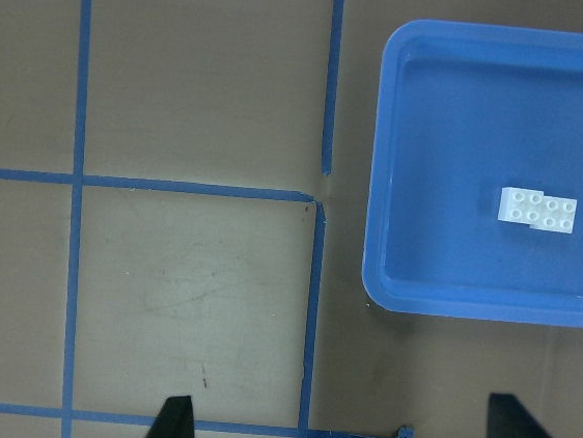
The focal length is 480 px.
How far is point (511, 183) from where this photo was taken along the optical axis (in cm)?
46.5

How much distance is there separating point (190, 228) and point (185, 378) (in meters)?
0.15

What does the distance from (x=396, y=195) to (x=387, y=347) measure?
6.01 inches

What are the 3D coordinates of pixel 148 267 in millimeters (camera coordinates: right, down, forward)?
(-142, 48, 485)

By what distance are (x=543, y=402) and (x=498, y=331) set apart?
88 mm

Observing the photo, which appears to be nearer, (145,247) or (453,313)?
(453,313)

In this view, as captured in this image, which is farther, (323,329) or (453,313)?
(323,329)

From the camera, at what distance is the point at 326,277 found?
0.48m

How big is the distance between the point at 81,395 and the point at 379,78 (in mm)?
437

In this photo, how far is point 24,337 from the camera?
494 mm

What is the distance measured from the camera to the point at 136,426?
496 millimetres

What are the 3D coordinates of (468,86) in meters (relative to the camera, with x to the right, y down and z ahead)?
(0.170, -0.127, 0.460)

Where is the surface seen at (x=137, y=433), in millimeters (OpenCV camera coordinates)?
(-159, 221, 496)

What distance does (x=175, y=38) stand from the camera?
47.0 cm

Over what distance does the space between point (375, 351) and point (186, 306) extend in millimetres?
195

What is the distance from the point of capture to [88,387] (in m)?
0.49

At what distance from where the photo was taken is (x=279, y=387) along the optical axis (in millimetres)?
488

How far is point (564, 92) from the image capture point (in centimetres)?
45.7

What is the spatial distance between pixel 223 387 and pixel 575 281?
368mm

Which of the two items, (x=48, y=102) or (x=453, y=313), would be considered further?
(x=48, y=102)

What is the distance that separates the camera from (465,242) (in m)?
0.47
